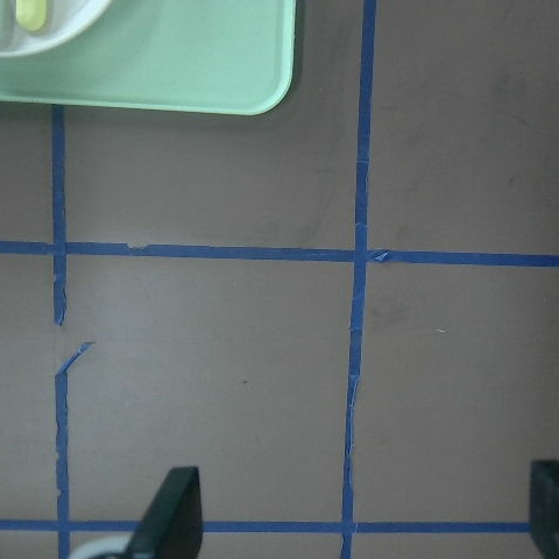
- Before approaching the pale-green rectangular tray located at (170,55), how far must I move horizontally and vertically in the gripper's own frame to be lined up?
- left: 13.2 centimeters / up: 20.5 centimeters
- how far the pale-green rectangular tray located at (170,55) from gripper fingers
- 37.1 centimeters
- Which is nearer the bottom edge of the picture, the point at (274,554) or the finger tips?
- the point at (274,554)
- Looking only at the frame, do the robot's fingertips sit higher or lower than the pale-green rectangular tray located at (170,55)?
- lower
